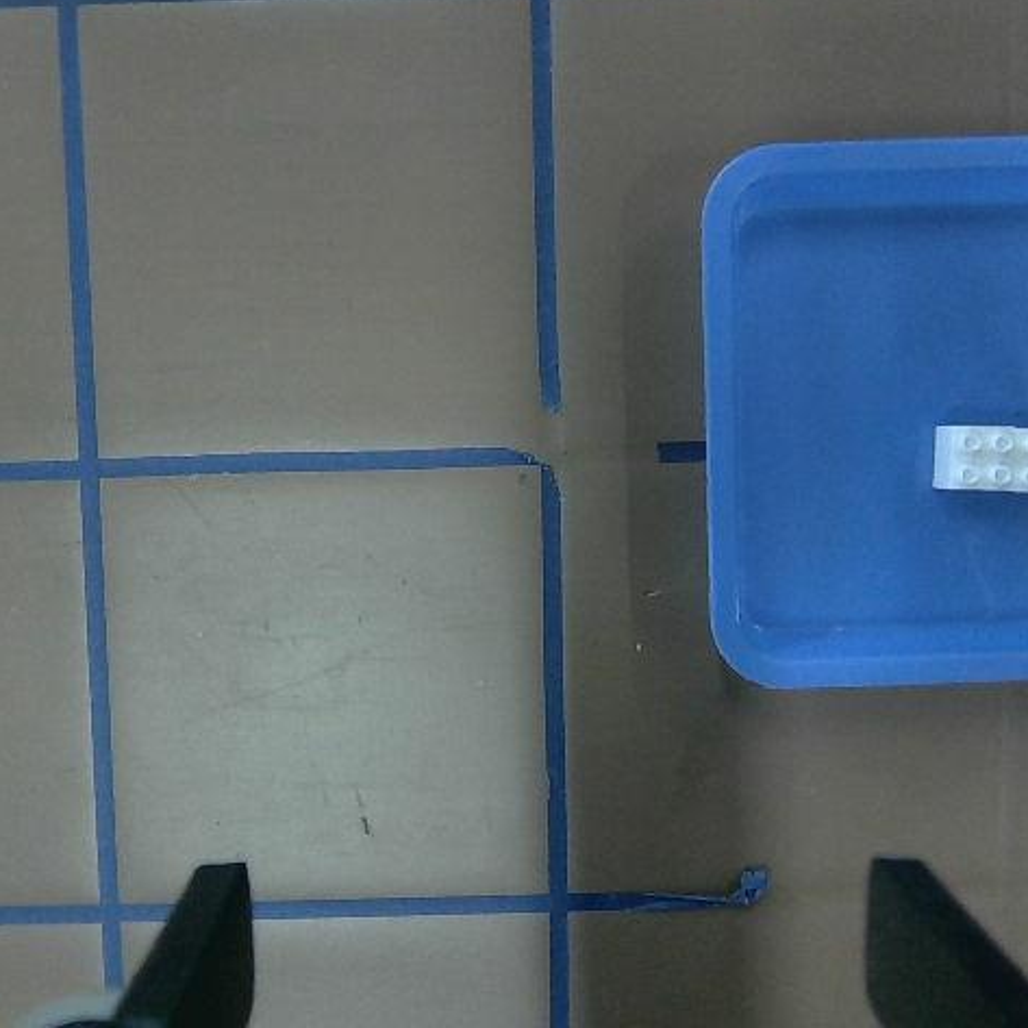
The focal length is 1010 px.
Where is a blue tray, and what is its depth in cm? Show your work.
Pixel: (742, 420)
Opposite edges: (937, 139), (948, 682)
Size in pixels = √((948 - 937)² + (682 - 139)²) = 543 px
Actual size ≈ 26.5 cm
Distance = focal length × actual size / size in pixels = 1010 × 26.5 / 543 = 49.3 cm
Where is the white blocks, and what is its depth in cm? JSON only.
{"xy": [1007, 457], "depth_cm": 50.5}
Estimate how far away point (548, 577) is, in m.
0.530
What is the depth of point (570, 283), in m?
0.520
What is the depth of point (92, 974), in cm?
54.4
